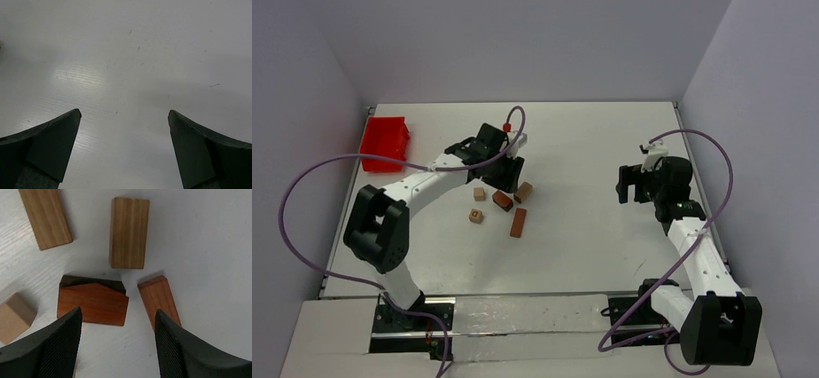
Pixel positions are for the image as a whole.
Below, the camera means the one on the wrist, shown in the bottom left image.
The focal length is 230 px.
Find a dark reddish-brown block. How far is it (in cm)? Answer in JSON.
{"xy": [93, 303], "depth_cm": 20.2}
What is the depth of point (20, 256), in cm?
21.5
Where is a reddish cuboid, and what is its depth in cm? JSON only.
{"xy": [159, 299], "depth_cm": 23.3}
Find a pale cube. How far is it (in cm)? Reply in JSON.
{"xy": [10, 317], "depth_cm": 20.0}
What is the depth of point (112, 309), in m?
0.20
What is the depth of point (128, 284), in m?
0.24
